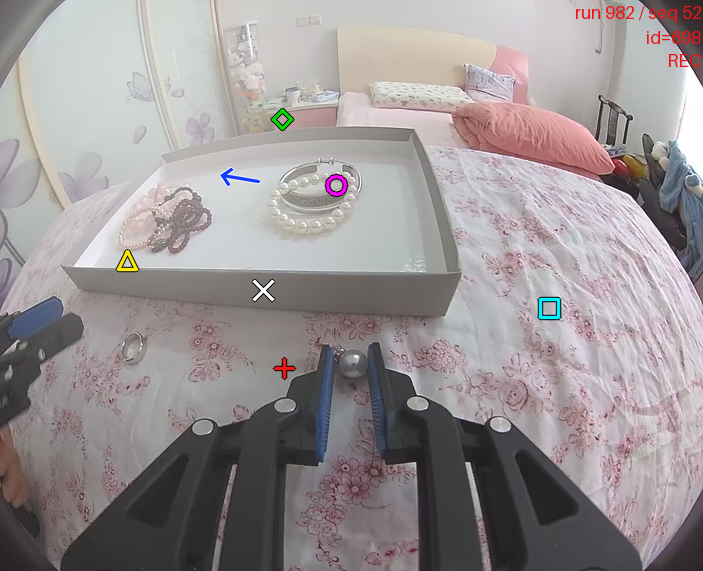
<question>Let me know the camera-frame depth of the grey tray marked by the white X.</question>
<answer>It's 13.2 centimetres away.</answer>
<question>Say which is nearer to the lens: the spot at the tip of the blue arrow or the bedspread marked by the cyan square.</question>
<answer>The bedspread marked by the cyan square, I think.</answer>
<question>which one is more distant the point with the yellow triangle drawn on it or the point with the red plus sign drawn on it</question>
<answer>The point with the yellow triangle drawn on it, I'd say.</answer>
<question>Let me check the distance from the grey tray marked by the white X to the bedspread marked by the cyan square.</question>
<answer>They're about 17.3 centimetres apart.</answer>
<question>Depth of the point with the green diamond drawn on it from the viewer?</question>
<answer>It's 156.9 centimetres away.</answer>
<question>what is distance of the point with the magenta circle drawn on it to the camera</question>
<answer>Roughly 22.9 centimetres.</answer>
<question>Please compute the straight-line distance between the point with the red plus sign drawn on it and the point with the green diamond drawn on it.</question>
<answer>That's roughly 191.1 centimetres.</answer>
